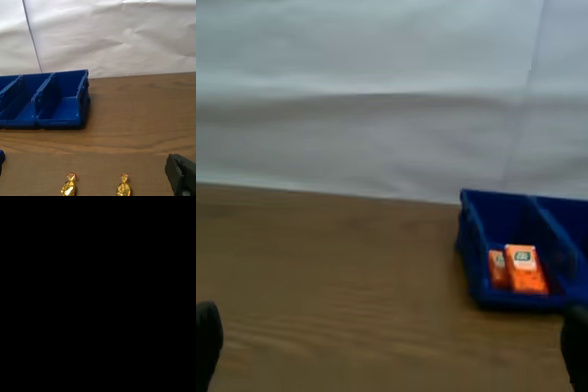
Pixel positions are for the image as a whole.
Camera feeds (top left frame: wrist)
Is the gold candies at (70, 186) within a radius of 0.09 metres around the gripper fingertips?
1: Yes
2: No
2: No
